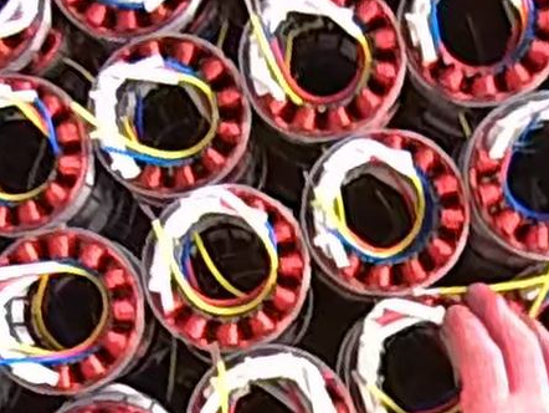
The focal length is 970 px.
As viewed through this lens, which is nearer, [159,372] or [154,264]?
[154,264]

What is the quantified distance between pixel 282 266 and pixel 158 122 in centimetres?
15.4

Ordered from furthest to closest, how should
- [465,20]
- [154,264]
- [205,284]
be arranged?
1. [465,20]
2. [205,284]
3. [154,264]

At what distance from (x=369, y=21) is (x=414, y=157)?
7.7 cm

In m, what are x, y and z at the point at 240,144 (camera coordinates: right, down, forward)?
(-0.019, -0.033, 0.529)

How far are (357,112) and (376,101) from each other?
1.2cm

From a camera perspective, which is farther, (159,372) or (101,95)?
(159,372)

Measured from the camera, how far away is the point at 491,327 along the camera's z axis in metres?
0.49

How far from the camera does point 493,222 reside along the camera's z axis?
524 mm

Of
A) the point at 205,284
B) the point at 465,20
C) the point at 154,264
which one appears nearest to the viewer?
the point at 154,264

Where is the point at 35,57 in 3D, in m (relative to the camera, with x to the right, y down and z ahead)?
(-0.138, -0.086, 0.556)

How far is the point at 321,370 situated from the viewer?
0.50 meters

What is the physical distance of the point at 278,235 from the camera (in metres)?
0.51

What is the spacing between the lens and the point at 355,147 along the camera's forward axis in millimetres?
509

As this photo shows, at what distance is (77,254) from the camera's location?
510 millimetres

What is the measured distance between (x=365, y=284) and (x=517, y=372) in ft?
0.30

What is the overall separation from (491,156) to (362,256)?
85 millimetres

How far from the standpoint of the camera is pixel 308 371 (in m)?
0.49

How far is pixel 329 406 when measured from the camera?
48.8 centimetres

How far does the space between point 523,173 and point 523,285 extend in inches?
4.48

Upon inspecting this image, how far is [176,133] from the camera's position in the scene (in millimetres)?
625

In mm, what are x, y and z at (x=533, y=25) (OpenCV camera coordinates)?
(138, -97, 538)

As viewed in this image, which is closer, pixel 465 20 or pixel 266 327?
pixel 266 327
